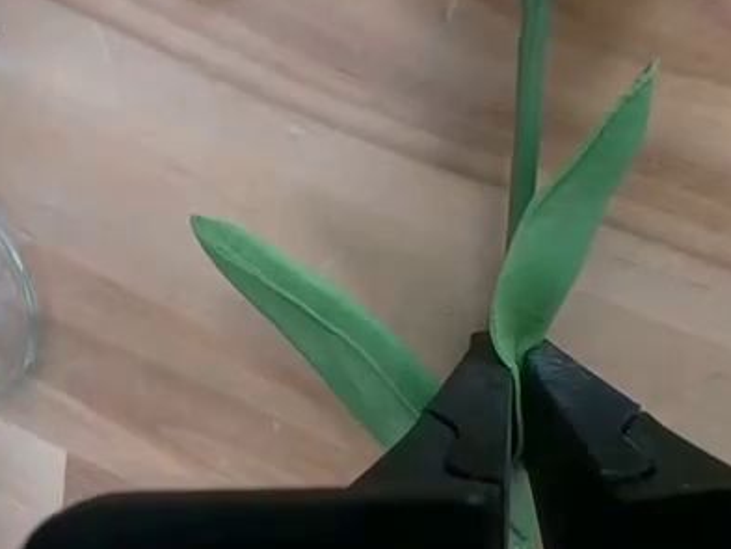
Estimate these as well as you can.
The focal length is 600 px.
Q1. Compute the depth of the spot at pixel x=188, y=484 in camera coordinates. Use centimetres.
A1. 15.5

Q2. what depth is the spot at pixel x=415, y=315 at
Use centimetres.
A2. 11.7

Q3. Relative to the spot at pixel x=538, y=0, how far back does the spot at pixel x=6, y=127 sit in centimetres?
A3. 5.1

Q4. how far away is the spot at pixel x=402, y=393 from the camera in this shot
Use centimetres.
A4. 12.3

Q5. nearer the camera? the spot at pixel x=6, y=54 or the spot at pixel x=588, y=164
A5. spot at pixel x=588, y=164

